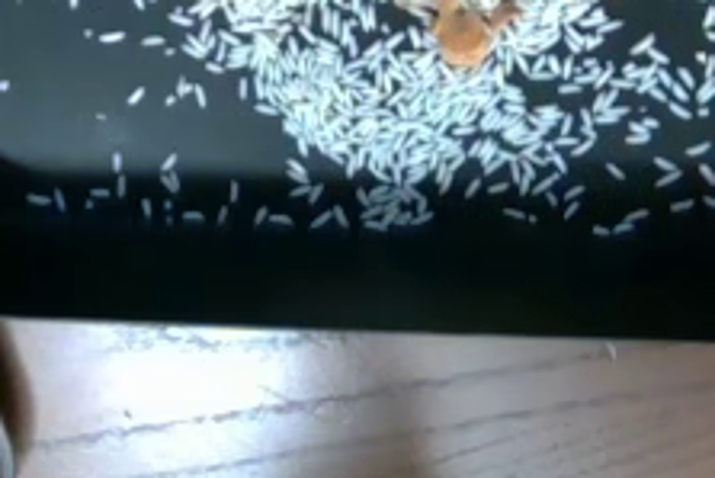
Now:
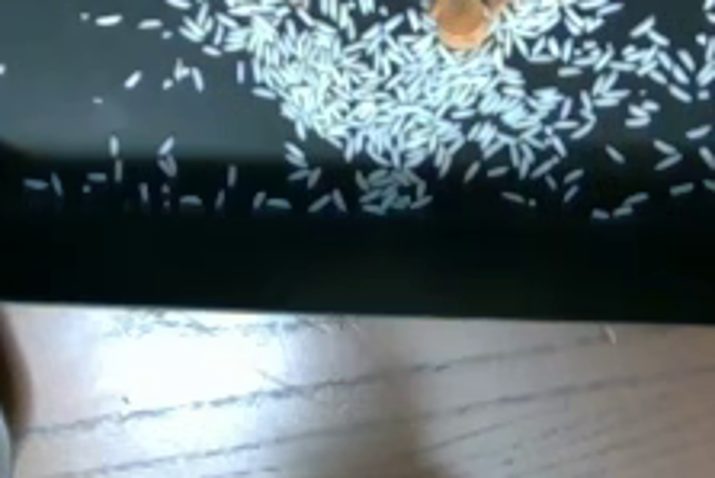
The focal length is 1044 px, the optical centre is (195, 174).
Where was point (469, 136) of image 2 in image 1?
[470, 153]
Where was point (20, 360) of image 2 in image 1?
[23, 375]
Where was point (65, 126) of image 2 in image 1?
[69, 142]
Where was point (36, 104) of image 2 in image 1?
[40, 119]
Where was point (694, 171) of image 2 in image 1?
[694, 188]
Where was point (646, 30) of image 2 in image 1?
[645, 48]
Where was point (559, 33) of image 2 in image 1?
[559, 51]
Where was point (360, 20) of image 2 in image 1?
[362, 38]
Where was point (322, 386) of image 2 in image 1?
[323, 401]
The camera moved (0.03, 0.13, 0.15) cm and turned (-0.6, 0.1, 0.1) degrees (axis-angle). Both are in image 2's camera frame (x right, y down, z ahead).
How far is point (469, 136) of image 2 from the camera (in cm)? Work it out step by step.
In image 1: (470, 153)
Lens distortion: small
With the camera's turn undone = (470, 153) rotated by (0.6, -0.1, -0.1) degrees = (468, 142)
Disparity in y = 142 - 136 = 6 px, too small to triangulate
Estimated depth ≈ 27.8 cm
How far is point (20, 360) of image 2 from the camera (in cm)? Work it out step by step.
In image 1: (23, 375)
Lens distortion: small
With the camera's turn undone = (23, 375) rotated by (0.6, -0.1, -0.1) degrees = (22, 364)
Disparity in y = 364 - 360 = 4 px, too small to triangulate
Estimated depth ≈ 31.7 cm
